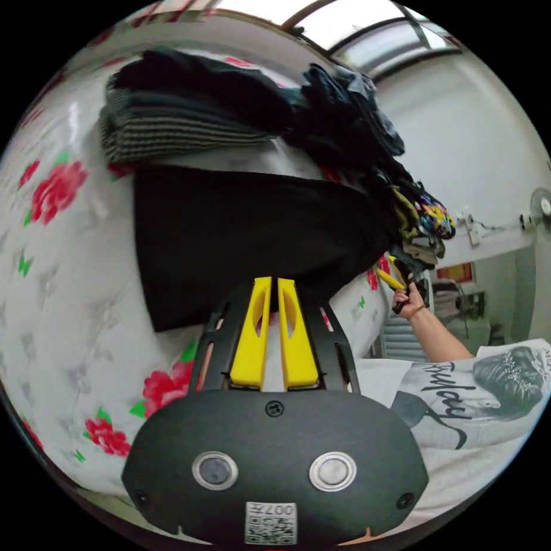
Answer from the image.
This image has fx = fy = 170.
The surface at (163, 374) — depth (inches)? A rough figure will do.
7 inches
Need depth of the surface at (158, 271) from the camera. I need it in inches. A rough figure will do.
7 inches
How far does the surface at (373, 271) lie from the point of view of this shot (inches)? A rough figure will do.
21 inches
how far the surface at (163, 374) from the surface at (154, 236)
I need it in inches. A rough figure will do.
7 inches
In terms of depth, which comes first from the camera: the surface at (154, 236) or the surface at (179, 190)?
the surface at (154, 236)
Is the surface at (176, 382) less than 3.2 inches out from the lens?
no
The surface at (171, 298) is how far from the camera (inches)? A rough figure will do.
7 inches
